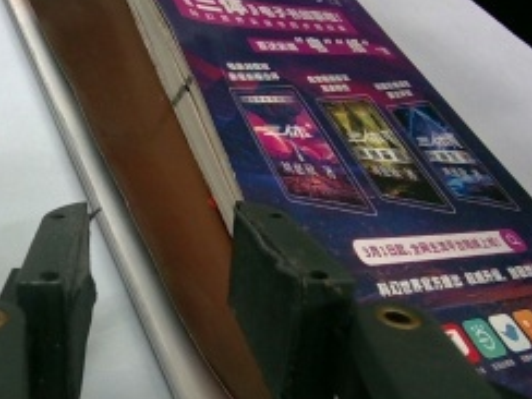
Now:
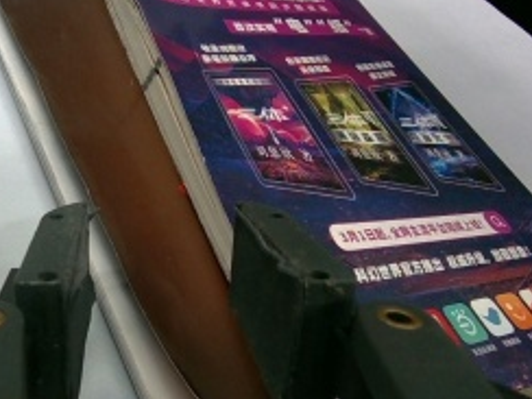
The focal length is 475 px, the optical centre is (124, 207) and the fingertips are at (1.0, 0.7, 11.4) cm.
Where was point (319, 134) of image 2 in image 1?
[341, 151]
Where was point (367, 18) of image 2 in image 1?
[383, 38]
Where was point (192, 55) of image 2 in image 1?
[220, 73]
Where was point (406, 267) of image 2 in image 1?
[426, 282]
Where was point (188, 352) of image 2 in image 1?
[223, 359]
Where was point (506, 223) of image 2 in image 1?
[522, 241]
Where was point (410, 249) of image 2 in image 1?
[430, 265]
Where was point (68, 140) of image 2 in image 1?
[107, 154]
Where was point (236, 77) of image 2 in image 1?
[261, 94]
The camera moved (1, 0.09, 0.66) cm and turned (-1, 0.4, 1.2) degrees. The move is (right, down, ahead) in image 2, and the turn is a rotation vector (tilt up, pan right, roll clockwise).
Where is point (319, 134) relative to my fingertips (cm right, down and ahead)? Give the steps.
Match in image 1: (341, 151)
Lens distortion: small
With the camera's turn undone = (341, 151) rotated by (1, -0.4, -1.2) degrees = (336, 138)
Shift in x = 336 - 319 = 17 px
Pixels from centre = 336 - 124 = 212 px
Depth = (focal length * move right - pixels from centre * move ahead) / shift = (475 * 1 - 212 * 0.66) / 17 = (475 - 139.92) / 17 = 335.08 / 17 = 19.7 cm
Right of the camera = (x - centre x) * depth / focal length = (319 - 124) * 19.7 / 475 = 8.1 cm
Down from the camera = (y - centre y) * depth / focal length = (134 - 207) * 19.7 / 475 = -3.0 cm
Offset = (right, down, depth) - fingertips = (8.1, -3.0, 19.7) - (1.0, 0.7, 11.4) = (7.1, -3.7, 8.3) cm
Between the fingers? no
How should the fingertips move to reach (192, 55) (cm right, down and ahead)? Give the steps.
Match in image 1: (220, 73)
Lens distortion: small
With the camera's turn undone = (220, 73) rotated by (1, -0.4, -1.2) degrees = (214, 62)
Shift in x = 214 - 192 = 22 px
Pixels from centre = 214 - 124 = 90 px
Depth = (focal length * move right - pixels from centre * move ahead) / shift = (475 * 1 - 90 * 0.66) / 22 = (475 - 59.4) / 22 = 415.6 / 22 = 18.9 cm
Right of the camera = (x - centre x) * depth / focal length = (192 - 124) * 18.9 / 475 = 2.7 cm
Down from the camera = (y - centre y) * depth / focal length = (55 - 207) * 18.9 / 475 = -6.0 cm
Offset = (right, down, depth) - fingertips = (2.7, -6.0, 18.9) - (1.0, 0.7, 11.4) = (1.7, -6.7, 7.5) cm
Between the fingers? no
